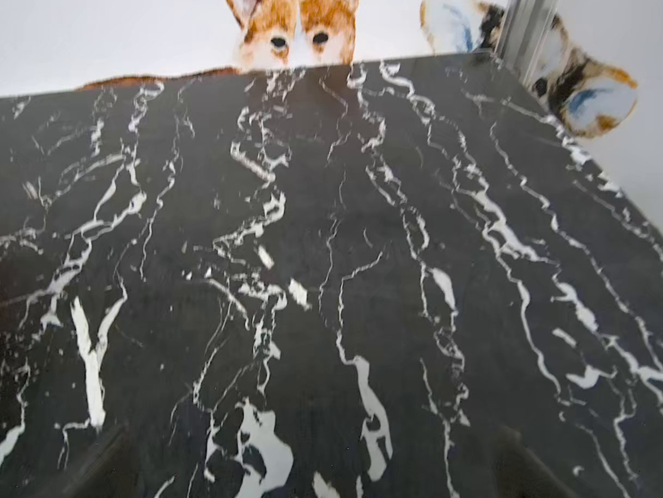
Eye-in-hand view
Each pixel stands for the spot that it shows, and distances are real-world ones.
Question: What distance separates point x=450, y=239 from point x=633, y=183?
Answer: 20.0 centimetres

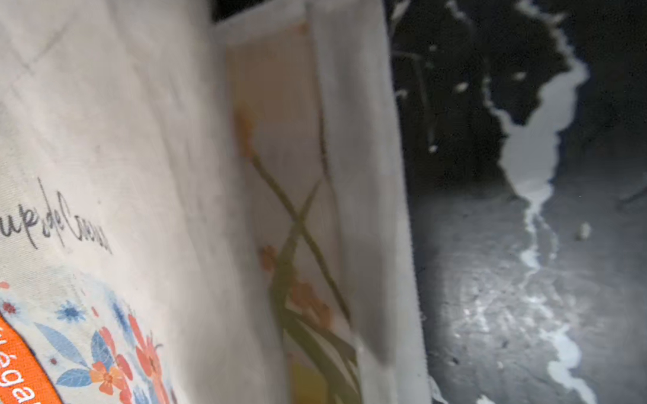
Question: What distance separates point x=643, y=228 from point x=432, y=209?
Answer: 4.2 centimetres

